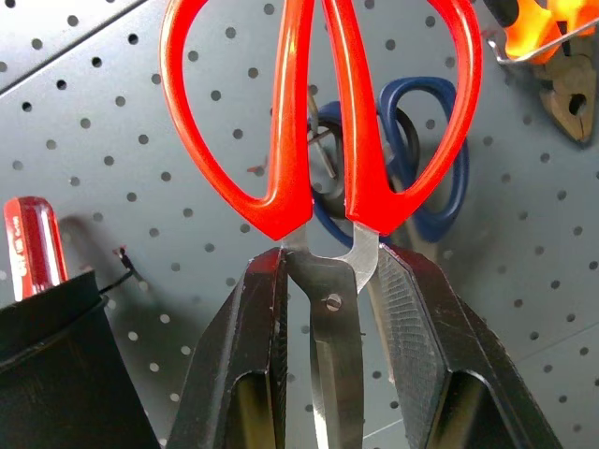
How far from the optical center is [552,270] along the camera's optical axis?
0.236 meters

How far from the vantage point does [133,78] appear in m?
0.225

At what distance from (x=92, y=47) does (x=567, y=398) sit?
1.280ft

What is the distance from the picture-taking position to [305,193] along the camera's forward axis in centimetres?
9.5

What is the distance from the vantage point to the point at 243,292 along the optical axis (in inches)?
2.99

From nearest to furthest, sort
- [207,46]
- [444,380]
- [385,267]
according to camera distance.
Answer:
[444,380] → [385,267] → [207,46]

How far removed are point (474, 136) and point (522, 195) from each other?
0.158 feet

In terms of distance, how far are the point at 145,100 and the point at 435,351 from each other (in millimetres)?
226

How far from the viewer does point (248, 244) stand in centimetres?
23.4

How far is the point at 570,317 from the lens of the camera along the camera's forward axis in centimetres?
24.4

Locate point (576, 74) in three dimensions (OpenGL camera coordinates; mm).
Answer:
(152, 85, -200)

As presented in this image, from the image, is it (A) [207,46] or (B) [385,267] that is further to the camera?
(A) [207,46]

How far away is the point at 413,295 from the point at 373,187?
3.1cm

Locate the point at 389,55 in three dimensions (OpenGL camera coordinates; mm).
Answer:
(53, 102, -216)

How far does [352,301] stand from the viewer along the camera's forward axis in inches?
3.97

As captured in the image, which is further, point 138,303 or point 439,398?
point 138,303

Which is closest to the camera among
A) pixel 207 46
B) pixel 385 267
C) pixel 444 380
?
pixel 444 380

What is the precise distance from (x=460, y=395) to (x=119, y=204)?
229mm

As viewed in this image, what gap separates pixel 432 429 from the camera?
0.066m

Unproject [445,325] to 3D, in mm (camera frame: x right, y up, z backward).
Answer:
(27, -18, -67)

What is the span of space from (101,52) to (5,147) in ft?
0.292

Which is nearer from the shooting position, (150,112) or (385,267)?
(385,267)

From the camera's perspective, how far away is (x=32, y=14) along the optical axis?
218mm
